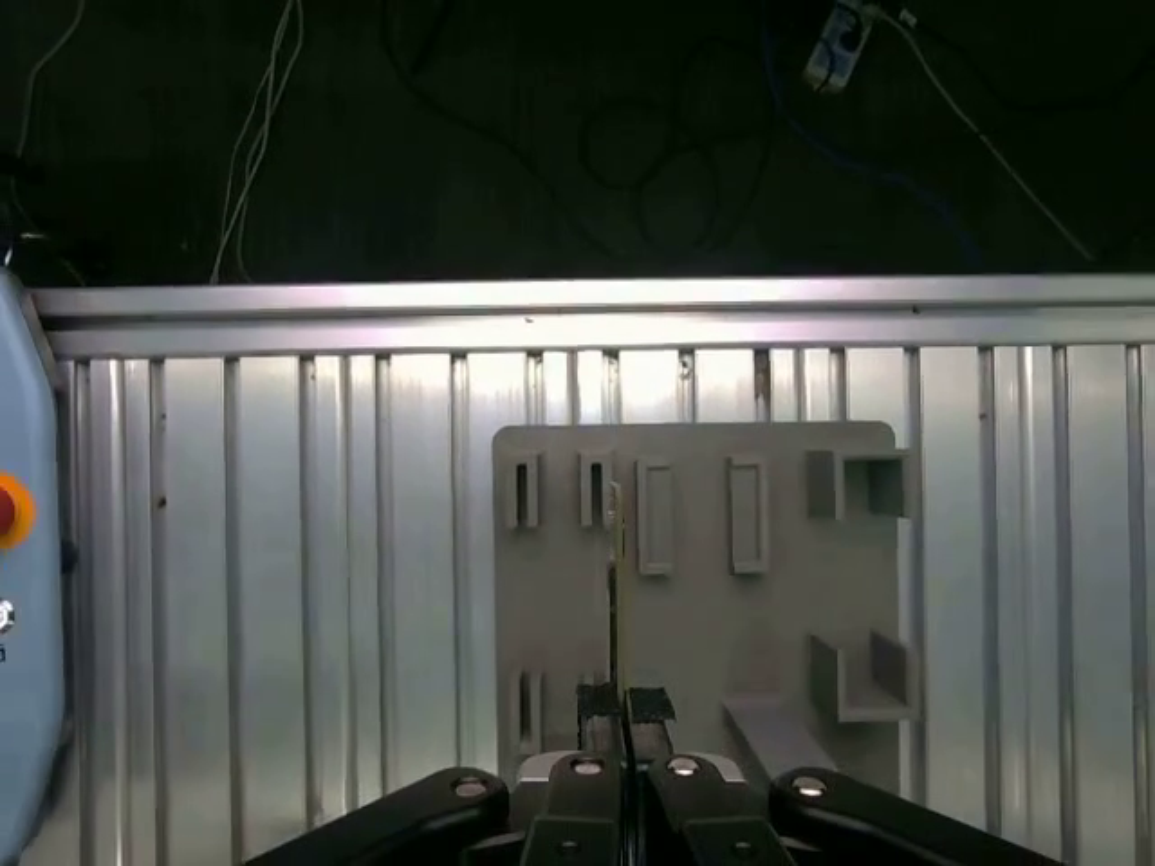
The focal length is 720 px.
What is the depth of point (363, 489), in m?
0.374
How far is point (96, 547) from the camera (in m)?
0.371
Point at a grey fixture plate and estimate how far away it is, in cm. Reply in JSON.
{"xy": [760, 581], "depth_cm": 36.6}
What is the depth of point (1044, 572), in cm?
37.6
